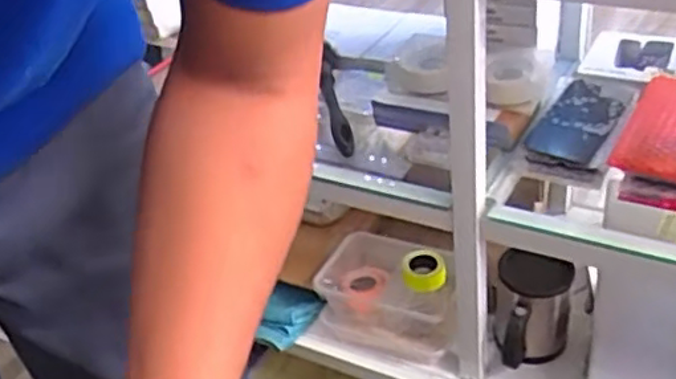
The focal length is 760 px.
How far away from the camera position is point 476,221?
728mm

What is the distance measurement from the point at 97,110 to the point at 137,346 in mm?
210

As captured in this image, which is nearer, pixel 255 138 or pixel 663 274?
pixel 255 138

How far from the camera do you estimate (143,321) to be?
15.28 inches

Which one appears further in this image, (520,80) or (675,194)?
(520,80)

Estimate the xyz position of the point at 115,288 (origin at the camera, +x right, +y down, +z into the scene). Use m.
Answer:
(-0.170, 0.076, 0.593)

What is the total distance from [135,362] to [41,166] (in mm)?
185

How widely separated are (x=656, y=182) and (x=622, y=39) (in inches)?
11.83

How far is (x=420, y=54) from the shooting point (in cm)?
92.2

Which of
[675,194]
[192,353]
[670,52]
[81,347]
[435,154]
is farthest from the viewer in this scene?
[670,52]

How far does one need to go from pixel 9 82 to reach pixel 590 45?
75.0cm

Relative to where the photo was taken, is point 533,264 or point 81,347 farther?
point 533,264

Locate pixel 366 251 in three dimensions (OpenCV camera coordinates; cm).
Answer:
(3.8, 8.2, 101.0)

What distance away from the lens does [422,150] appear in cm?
81.7

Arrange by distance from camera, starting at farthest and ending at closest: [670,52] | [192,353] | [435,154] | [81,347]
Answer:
[670,52] → [435,154] → [81,347] → [192,353]

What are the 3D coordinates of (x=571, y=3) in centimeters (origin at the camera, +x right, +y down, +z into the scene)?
(29.7, -23.7, 94.5)

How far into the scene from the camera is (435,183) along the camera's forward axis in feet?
2.53

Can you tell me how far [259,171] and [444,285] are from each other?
1.772 feet

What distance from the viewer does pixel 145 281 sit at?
391mm

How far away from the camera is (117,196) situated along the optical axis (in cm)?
55.1

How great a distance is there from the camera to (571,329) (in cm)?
87.6

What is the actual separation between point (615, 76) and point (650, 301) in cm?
26.5

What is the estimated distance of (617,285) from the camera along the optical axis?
2.842 feet
